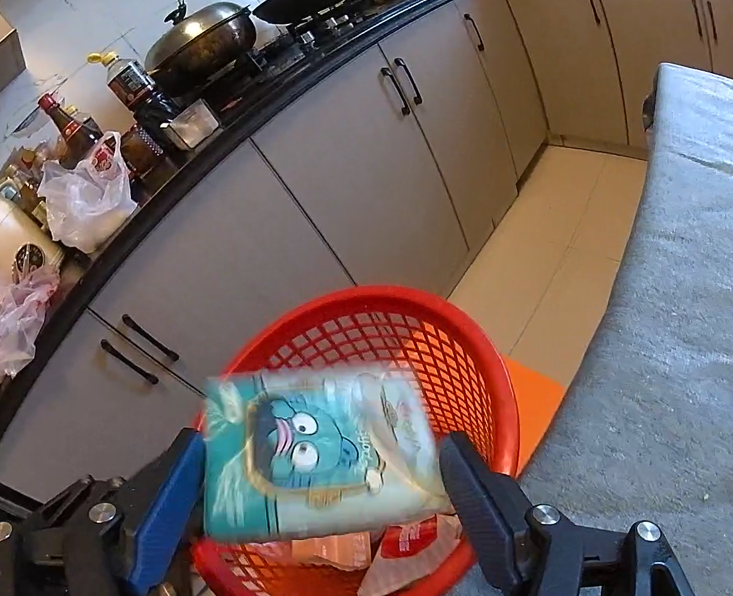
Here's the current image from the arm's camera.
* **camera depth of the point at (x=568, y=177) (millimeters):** 1288
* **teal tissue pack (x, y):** (x=316, y=458)
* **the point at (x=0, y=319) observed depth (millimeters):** 377
